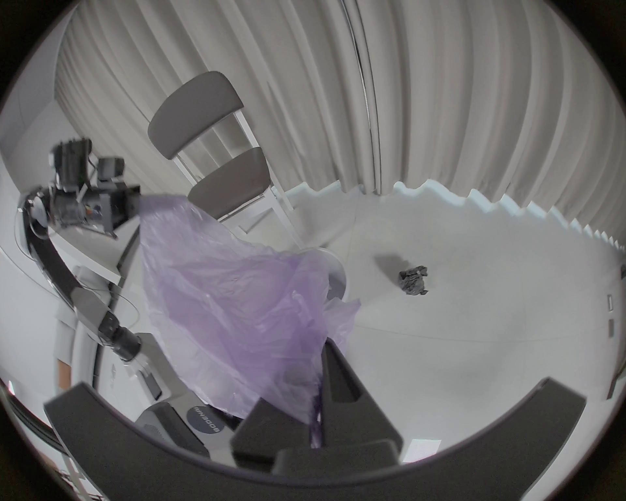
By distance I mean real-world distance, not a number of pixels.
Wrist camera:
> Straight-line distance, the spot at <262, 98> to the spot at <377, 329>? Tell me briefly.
It's about 1.131 meters.
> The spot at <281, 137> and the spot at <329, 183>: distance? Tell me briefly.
Around 0.382 meters.
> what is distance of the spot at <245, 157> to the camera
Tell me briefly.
That's 0.583 meters.
